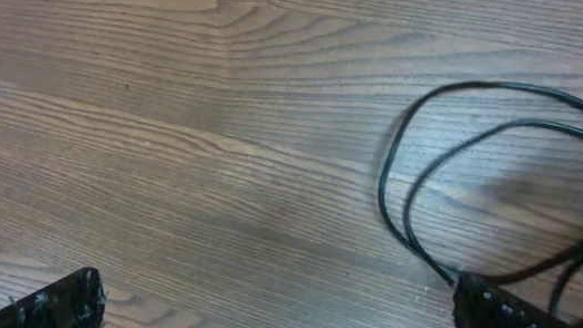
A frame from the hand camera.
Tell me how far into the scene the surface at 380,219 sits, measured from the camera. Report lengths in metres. I'd estimate 0.300m.
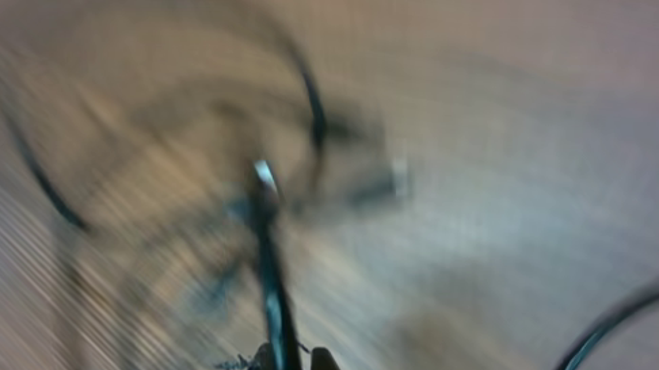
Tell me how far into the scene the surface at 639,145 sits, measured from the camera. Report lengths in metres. I'd estimate 0.195m.
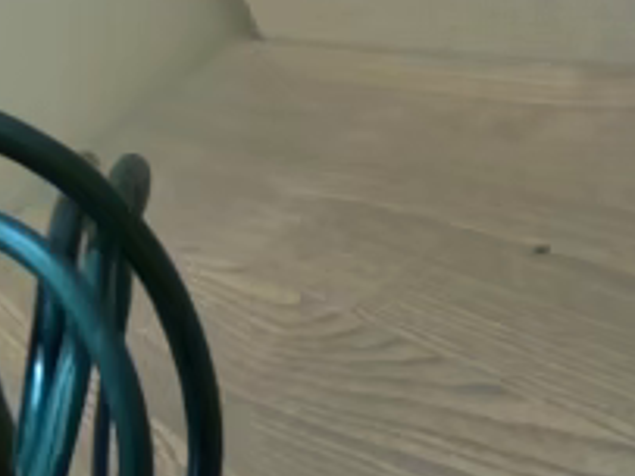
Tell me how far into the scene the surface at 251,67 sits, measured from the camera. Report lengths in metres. I'd estimate 1.015m.
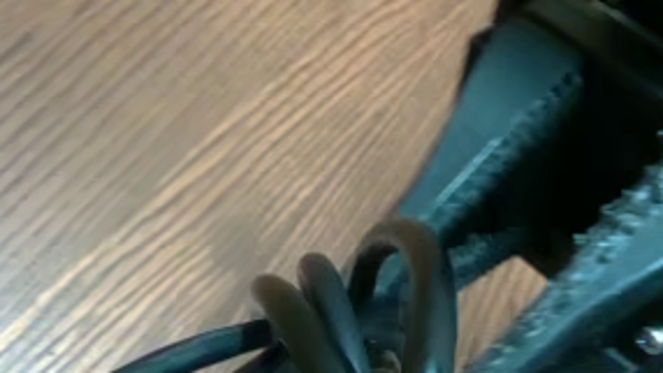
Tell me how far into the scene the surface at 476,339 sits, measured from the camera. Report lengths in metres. I'd estimate 0.485m.
